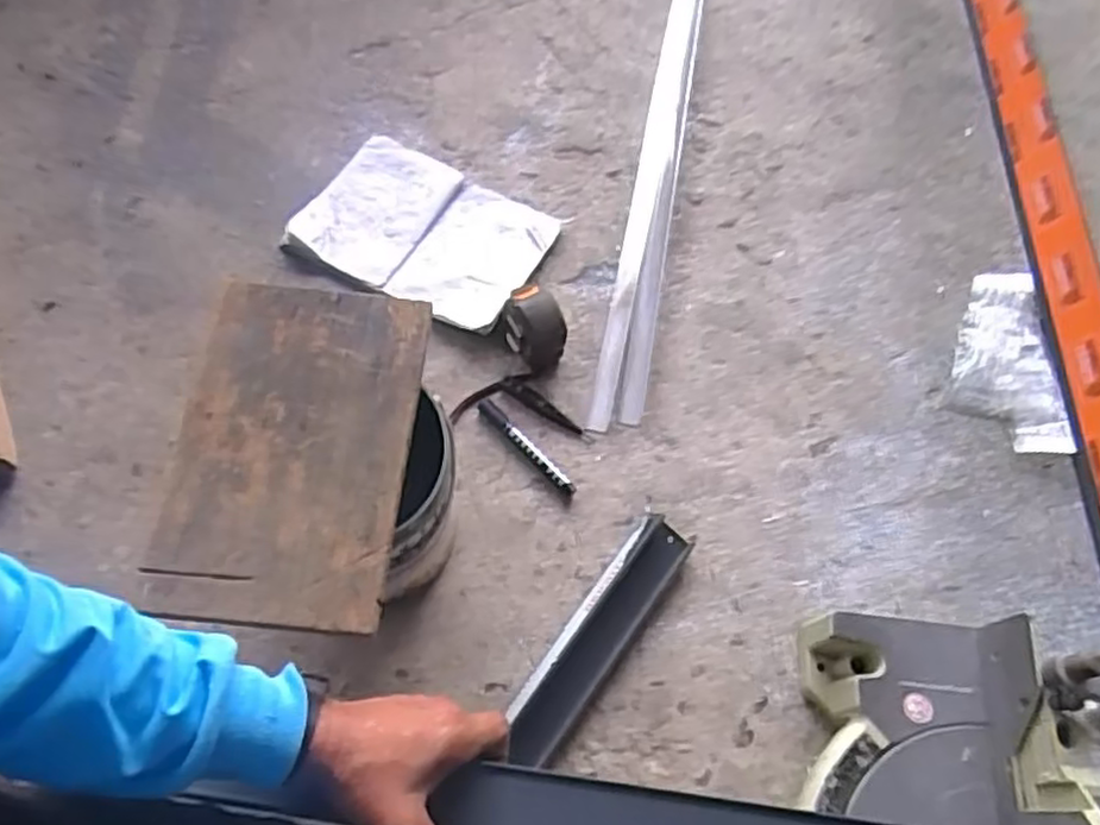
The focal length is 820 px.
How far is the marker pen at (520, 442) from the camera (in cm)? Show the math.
Edge pixels: (479, 401), (573, 494)
Real size across the line of sight ≈ 14.4 cm
Size in the image = √((573 − 479)² + (494 − 401)²) = 132 px
Depth = focal length × real size ÷ size in the image = 820 × 14.4 ÷ 132 = 89.5 cm
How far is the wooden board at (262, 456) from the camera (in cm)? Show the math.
Edge pixels: (311, 287), (251, 626)
Real size across the line of sight ≈ 27.5 cm
Size in the image = √((311 − 251)² + (626 − 287)²) = 344 px
Depth = focal length × real size ÷ size in the image = 820 × 27.5 ÷ 344 = 65.6 cm
